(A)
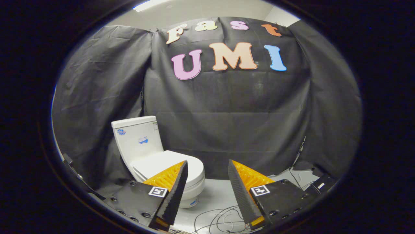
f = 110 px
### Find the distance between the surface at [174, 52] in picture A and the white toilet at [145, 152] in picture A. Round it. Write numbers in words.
ninety-nine centimetres

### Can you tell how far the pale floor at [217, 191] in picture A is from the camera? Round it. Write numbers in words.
sixty-three centimetres

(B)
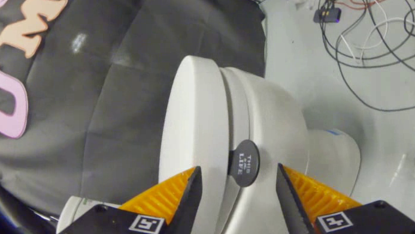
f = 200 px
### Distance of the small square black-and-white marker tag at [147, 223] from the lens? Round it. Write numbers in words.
seven centimetres

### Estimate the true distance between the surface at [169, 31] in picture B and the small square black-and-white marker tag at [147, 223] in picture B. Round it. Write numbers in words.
eighty-five centimetres

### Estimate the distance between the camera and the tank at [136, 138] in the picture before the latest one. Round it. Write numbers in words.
fifty-five centimetres

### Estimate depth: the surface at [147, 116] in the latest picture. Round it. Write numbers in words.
seventy-two centimetres

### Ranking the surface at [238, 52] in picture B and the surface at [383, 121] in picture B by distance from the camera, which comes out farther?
the surface at [238, 52] in picture B

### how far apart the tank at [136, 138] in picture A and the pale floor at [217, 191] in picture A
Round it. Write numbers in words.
seventy-two centimetres

